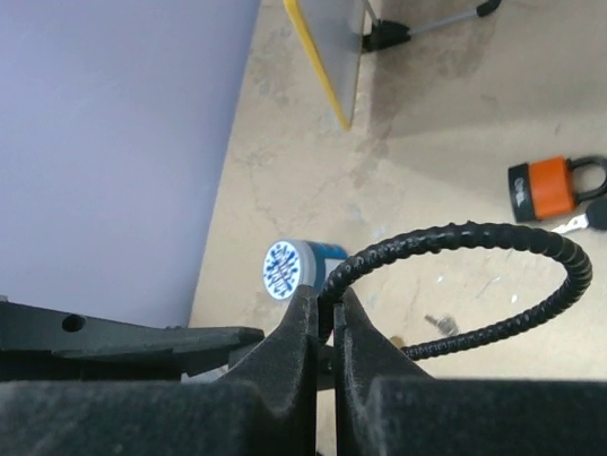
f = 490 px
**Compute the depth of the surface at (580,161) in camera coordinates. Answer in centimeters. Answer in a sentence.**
The camera is separated from the surface at (580,161) by 34.7 centimeters.

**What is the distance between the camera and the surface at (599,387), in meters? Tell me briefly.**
The depth of the surface at (599,387) is 0.033 meters.

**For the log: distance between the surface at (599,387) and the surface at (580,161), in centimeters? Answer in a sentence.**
The actual distance between the surface at (599,387) and the surface at (580,161) is close to 36.8 centimeters.

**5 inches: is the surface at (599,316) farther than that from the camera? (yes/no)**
yes

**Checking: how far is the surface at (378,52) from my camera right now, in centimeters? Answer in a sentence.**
Along the camera's viewing axis, the surface at (378,52) is 52.5 centimeters out.

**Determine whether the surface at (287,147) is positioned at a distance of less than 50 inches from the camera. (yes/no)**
yes

